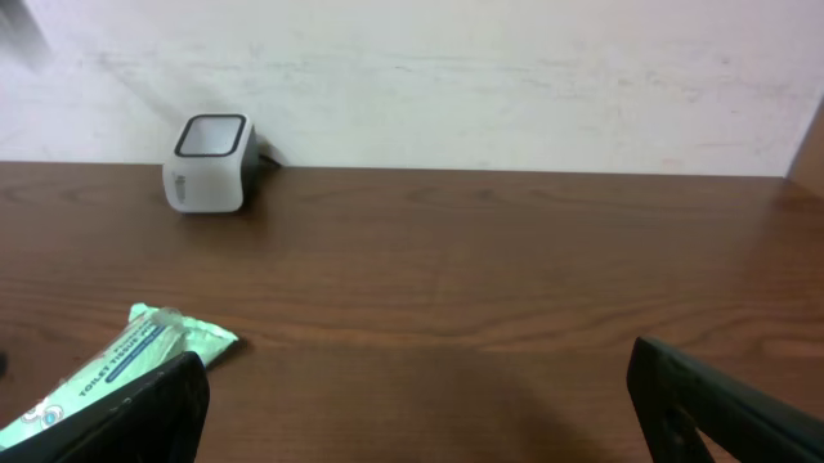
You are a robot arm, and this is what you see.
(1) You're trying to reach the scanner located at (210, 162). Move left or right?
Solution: For alignment with the scanner located at (210, 162), the direction of travel is left.
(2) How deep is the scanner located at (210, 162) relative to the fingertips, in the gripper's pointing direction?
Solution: Looking down the gripper's axis, the fingertips are behind the scanner located at (210, 162) by 377 mm.
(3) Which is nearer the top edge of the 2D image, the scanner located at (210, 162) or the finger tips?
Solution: The scanner located at (210, 162) is nearer the top of the 2D image than the finger tips.
